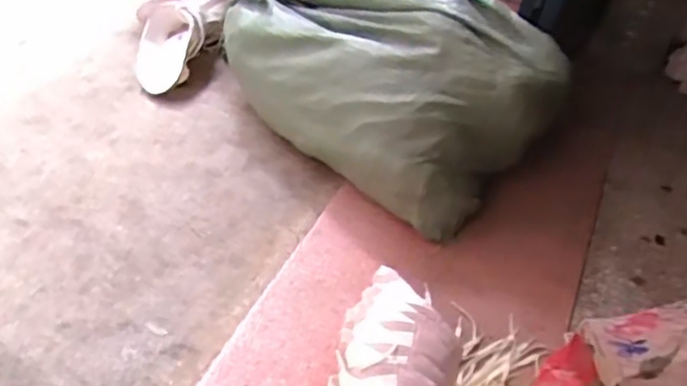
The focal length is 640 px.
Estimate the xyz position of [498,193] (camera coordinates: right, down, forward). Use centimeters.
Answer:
(31.7, 0.1, 129.3)

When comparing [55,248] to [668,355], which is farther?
[55,248]

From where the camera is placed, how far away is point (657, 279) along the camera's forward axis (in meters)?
1.273

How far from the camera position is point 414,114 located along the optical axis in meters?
1.162

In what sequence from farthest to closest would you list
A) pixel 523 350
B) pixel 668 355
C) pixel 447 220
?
pixel 447 220 > pixel 523 350 > pixel 668 355

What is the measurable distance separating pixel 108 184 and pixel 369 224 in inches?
20.77

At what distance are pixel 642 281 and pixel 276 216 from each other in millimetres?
745

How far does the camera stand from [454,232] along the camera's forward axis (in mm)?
1250

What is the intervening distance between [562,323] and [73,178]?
1010 millimetres

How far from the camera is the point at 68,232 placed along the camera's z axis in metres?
1.198

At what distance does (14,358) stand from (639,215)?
124.8 cm

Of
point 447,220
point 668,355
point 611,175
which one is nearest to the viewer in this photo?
point 668,355

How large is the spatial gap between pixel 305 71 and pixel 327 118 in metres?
0.110

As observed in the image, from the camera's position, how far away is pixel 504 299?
3.978ft

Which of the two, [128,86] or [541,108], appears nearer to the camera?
[541,108]

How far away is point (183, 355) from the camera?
3.394 feet

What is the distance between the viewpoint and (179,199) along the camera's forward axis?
1255mm

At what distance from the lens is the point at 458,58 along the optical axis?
1171mm

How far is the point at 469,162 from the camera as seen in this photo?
1.245 m

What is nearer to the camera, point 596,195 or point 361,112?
point 361,112

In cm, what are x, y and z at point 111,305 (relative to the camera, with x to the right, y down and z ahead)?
(-38.7, 18.8, 109.8)

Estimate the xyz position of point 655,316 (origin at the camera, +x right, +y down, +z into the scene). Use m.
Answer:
(0.168, 0.067, 0.339)

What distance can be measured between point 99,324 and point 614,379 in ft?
3.051
